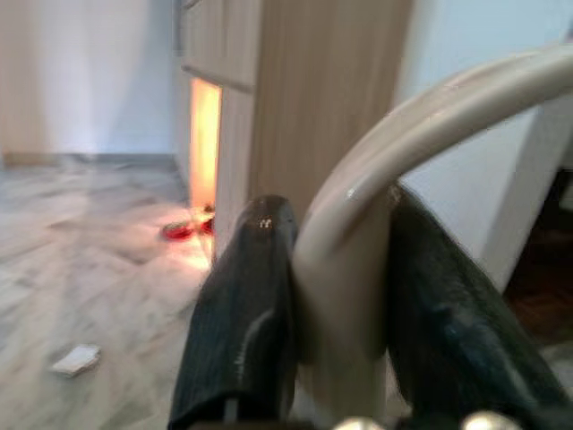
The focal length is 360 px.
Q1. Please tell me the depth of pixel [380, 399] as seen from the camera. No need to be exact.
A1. Pixel [380, 399] sits about 8cm away.

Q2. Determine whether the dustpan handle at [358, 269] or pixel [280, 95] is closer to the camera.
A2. Pretty sure it's the dustpan handle at [358, 269].

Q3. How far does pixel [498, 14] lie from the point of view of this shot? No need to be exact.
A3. About 82cm.

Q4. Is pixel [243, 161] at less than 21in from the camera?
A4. No

